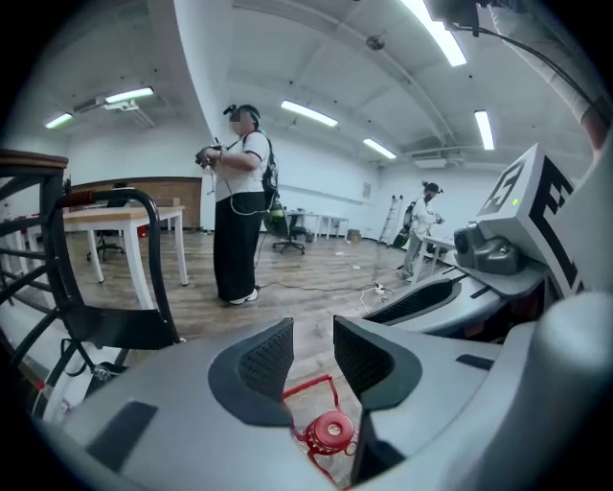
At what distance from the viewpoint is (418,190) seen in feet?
12.917

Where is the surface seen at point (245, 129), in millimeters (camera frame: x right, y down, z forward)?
(-459, -818, 809)

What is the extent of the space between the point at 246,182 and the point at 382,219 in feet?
17.920

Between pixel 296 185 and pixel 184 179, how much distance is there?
3.065 meters

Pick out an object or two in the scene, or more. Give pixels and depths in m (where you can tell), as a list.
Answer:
- red cap (330,432)
- standing person (235,222): 0.868 m

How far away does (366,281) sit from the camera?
1884mm

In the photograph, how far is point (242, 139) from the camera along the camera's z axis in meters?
0.784

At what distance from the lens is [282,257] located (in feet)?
7.832

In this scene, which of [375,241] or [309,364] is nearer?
[309,364]

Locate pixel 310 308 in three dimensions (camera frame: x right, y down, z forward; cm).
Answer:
(0.0, 54.3, 120.5)

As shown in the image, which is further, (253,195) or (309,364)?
(253,195)

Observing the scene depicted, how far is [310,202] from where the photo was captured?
4460mm

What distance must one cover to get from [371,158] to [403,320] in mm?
5932

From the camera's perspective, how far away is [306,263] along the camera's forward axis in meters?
2.270

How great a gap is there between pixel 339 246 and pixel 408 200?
9.956ft

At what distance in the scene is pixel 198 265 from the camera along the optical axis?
5.242 feet

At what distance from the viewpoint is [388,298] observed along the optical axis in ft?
4.869

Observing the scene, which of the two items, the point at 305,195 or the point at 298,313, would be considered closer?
the point at 298,313
